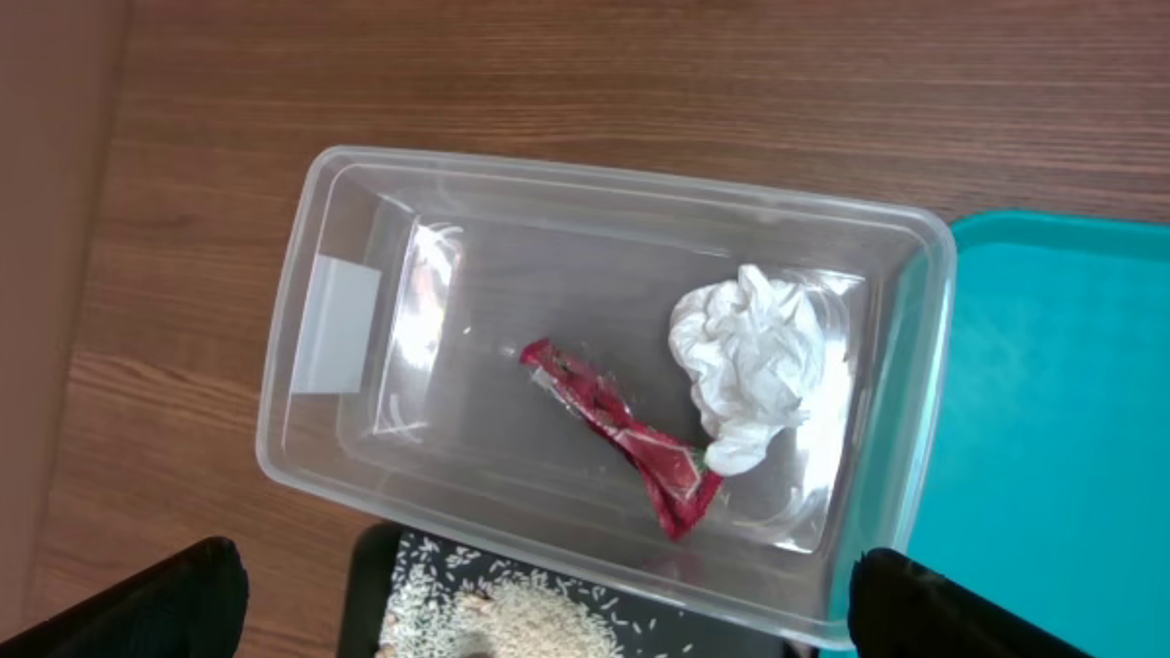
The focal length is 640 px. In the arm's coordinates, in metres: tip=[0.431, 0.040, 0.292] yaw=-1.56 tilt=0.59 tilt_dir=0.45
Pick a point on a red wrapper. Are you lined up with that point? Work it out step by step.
Red wrapper: at (680, 485)
Where the gripper would land: (681, 444)
Gap right in the image ≈ -0.001 m
Gap up in the image ≈ -0.023 m
Image right, in the arm's axes = (cos(yaw), sin(yaw)) = (cos(-1.56), sin(-1.56)) = (0.011, -1.000)
Image up, in the arm's axes = (-sin(yaw), cos(yaw)) = (1.000, 0.011)
Move = gap right × image right + gap up × image up = -0.001 × (0.011, -1.000) + (-0.023) × (1.000, 0.011) = (-0.023, 0.001) m
Target = tip + move = (0.431, 0.040) + (-0.023, 0.001) = (0.408, 0.041) m
Length of the move = √((-0.023)² + 0.001²) = 0.023 m
Lined up (within 0.02 m)? 0.023 ≥ 0.02, so no
